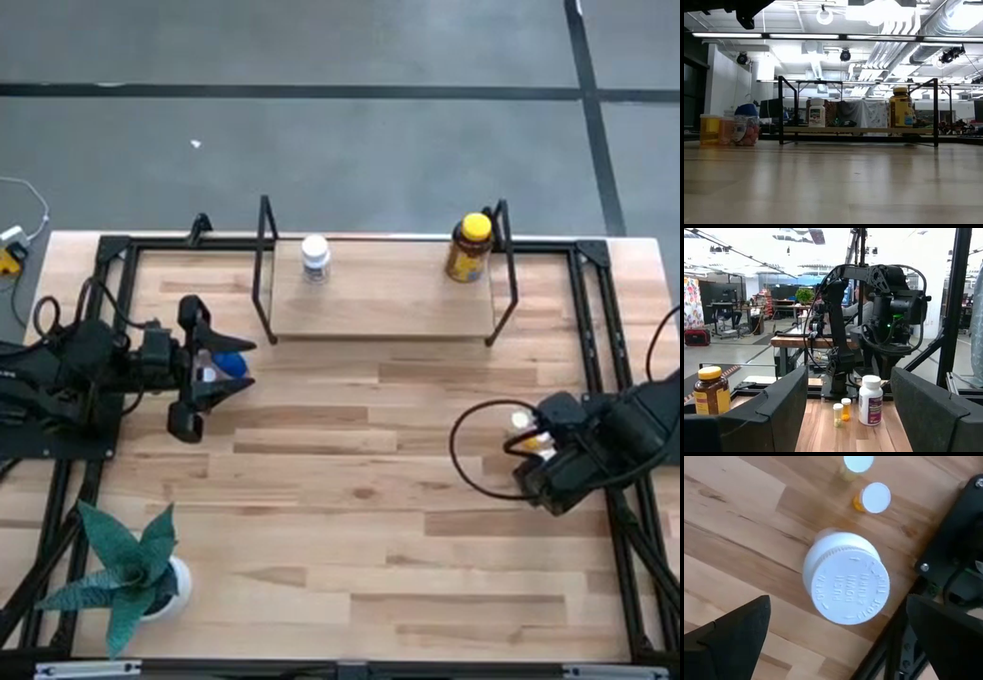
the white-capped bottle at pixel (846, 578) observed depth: 124 millimeters
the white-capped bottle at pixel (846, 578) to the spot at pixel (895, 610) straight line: 158 millimeters
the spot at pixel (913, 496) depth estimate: 226 millimeters
